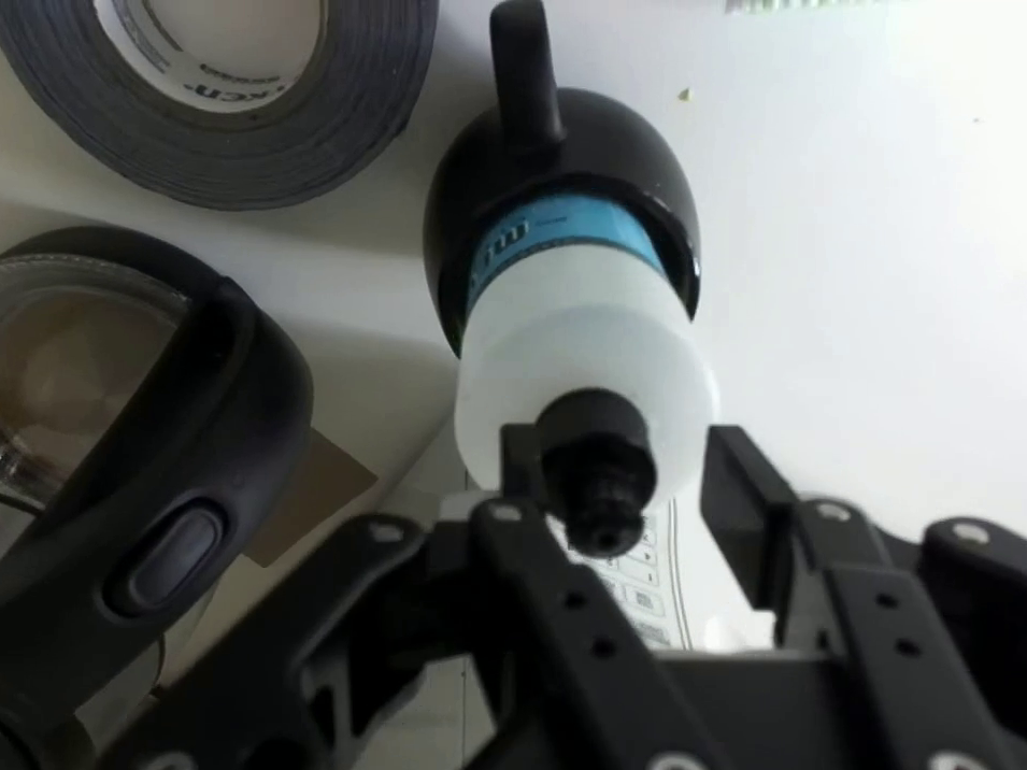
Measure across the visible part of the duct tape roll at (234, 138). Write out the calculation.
Physical size ≈ 13.5 cm
Edge pixels: (39, 104), (413, 104)
Size in pixels = 413 - 39 = 374 px
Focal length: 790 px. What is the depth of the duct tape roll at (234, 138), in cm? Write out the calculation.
Distance from the camera = focal length * physical size / size in pixels = 790 * 13.5 / 374 = 28.5 cm
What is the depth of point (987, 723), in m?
0.08
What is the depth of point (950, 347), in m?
0.40
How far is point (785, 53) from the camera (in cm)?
32.2
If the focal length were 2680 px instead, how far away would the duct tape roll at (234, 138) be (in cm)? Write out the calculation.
Distance from the camera = focal length * physical size / size in pixels = 2680 * 13.5 / 374 = 96.7 cm
